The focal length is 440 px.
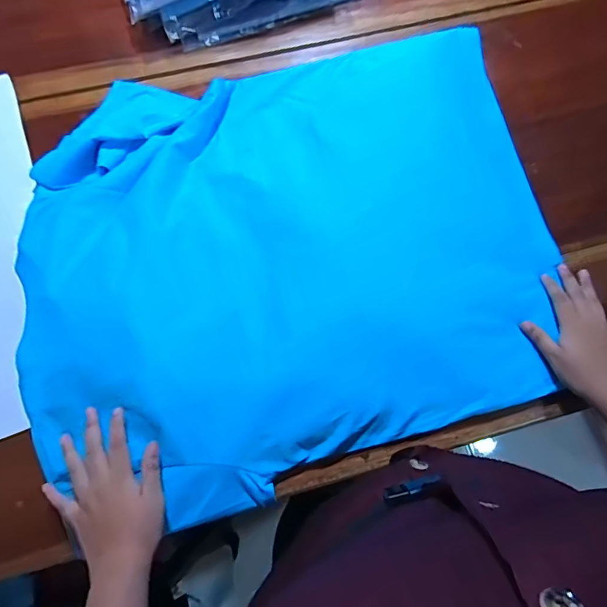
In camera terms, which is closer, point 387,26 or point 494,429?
point 494,429

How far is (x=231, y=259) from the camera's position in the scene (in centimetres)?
54.8

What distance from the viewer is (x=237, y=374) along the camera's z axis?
534 mm

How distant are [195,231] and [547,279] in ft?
1.452

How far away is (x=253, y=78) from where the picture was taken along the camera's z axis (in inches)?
24.01

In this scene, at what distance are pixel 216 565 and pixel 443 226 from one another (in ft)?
3.343

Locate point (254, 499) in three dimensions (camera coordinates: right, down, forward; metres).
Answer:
(-0.051, 0.218, 0.514)

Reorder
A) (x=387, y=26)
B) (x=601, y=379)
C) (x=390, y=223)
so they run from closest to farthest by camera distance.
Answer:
(x=601, y=379) < (x=390, y=223) < (x=387, y=26)

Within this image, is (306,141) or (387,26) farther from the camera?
(387,26)

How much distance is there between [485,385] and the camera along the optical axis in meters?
0.522

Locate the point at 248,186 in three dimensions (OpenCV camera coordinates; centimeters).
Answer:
(-6.5, -14.7, 56.4)

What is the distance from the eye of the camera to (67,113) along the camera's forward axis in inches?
25.22

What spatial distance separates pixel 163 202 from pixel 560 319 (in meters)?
0.507

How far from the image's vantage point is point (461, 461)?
412 mm

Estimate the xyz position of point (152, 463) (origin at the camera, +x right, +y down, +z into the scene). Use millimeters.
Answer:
(-159, 173, 513)

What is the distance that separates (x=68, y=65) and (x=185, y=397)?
495 millimetres

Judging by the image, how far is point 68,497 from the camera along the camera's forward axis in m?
0.510

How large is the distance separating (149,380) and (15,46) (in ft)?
1.678

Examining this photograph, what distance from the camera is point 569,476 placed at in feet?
3.445

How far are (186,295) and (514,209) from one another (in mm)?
428

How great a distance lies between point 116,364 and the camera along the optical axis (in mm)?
532

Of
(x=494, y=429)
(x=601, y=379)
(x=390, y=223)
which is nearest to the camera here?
(x=601, y=379)

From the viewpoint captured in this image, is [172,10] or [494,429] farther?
[172,10]
